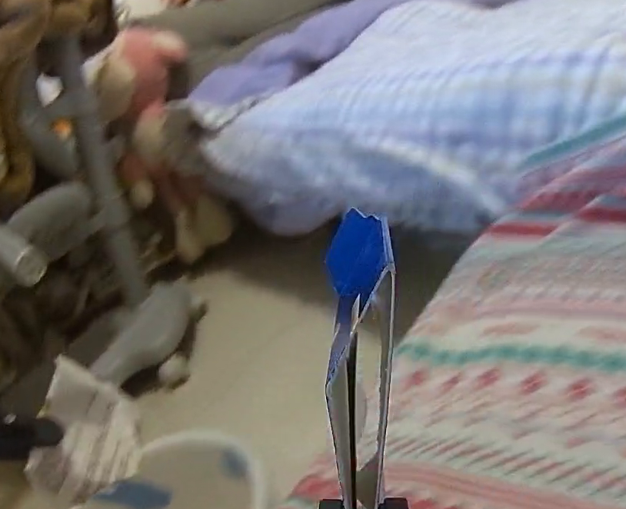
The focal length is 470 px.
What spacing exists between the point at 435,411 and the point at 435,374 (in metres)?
0.039

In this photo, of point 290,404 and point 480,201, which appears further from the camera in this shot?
point 290,404

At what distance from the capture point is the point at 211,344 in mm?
1323

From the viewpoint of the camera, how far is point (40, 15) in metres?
0.920

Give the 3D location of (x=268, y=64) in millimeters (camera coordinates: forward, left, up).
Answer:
(1293, 116, 474)

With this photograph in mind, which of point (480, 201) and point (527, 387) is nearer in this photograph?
point (527, 387)

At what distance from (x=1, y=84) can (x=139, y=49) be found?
0.513 meters

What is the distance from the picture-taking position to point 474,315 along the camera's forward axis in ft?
1.270

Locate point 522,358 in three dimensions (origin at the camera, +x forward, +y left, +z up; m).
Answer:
(0.321, -0.132, -0.063)

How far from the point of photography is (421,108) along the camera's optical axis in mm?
716

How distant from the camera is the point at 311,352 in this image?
3.604 feet

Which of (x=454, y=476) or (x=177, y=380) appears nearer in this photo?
(x=454, y=476)

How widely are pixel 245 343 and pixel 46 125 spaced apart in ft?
2.221

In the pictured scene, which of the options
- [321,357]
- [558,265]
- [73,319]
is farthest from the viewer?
[73,319]

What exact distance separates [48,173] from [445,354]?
101.7 centimetres

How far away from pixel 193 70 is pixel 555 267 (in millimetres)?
1325

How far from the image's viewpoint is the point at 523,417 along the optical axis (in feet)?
0.910

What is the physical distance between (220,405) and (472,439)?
85.4 cm

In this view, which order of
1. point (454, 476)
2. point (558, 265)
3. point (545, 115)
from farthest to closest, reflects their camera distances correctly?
point (545, 115)
point (558, 265)
point (454, 476)

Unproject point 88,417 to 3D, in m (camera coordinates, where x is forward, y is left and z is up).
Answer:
(0.321, 0.148, -0.100)

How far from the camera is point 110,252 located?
1.333 meters

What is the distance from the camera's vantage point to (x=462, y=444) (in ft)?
0.916

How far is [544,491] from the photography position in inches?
8.92
